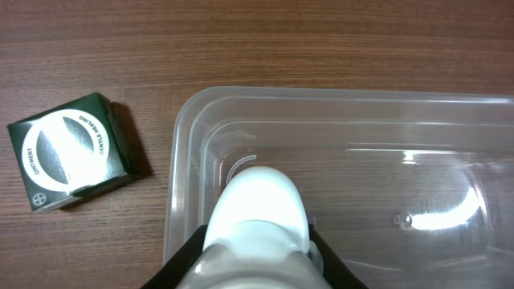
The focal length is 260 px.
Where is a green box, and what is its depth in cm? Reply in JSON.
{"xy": [75, 163], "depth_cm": 17.2}
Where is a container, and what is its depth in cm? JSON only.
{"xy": [395, 159], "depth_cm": 21.5}
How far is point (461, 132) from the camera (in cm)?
22.3
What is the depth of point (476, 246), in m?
0.207
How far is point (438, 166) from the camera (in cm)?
21.7
